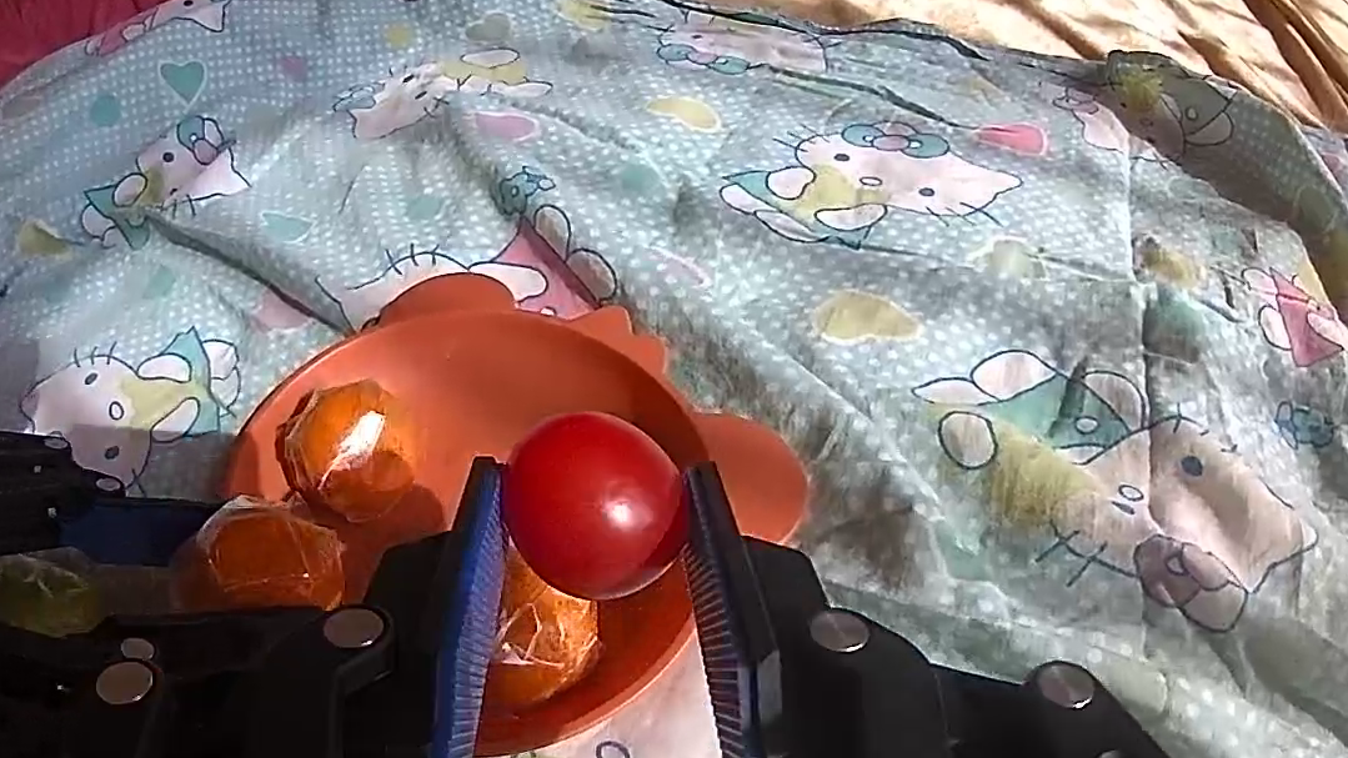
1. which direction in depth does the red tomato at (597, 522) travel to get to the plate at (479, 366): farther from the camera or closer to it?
Farther.
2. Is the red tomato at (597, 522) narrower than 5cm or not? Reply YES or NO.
YES.
